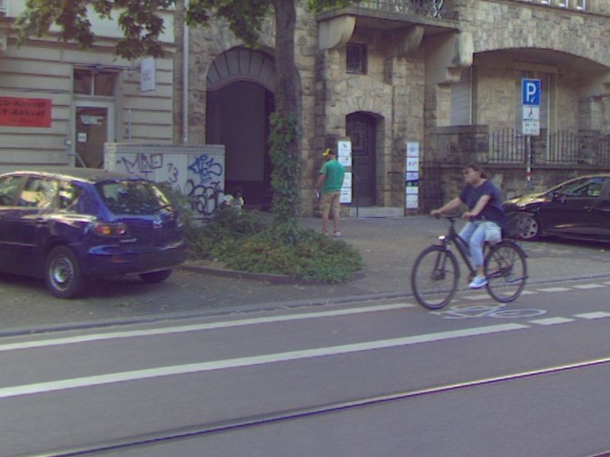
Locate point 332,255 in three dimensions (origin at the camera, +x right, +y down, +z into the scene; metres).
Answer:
(0.37, 0.35, 11.28)

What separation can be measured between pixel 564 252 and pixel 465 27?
8882 mm

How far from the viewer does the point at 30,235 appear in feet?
31.8

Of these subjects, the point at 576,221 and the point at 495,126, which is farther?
the point at 495,126

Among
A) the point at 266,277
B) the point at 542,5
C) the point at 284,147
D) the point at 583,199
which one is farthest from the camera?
the point at 542,5

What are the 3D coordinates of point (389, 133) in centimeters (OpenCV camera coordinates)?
(220, -241, 2116)

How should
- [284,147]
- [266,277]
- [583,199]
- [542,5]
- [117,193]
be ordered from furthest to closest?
[542,5] → [583,199] → [284,147] → [266,277] → [117,193]

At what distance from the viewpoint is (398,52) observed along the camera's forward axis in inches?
837

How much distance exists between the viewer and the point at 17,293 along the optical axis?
30.0ft

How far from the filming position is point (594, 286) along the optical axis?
10.6 meters

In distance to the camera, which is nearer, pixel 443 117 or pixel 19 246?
pixel 19 246

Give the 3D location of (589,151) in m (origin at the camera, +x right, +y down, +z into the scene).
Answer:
(8.11, -2.14, 23.33)

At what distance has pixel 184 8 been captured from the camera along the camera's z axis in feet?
50.2

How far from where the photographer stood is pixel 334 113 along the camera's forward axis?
20068 millimetres

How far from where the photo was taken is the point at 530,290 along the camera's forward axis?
10.2 metres

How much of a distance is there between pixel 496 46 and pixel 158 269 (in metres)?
16.3

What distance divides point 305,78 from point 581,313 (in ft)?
41.7

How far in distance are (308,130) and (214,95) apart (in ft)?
18.0

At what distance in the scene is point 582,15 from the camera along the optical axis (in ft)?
78.6

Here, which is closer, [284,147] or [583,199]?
[284,147]

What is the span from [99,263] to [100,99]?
9.11 m

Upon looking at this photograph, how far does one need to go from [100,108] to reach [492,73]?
37.3 feet

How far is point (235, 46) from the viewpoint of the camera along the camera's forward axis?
1956cm
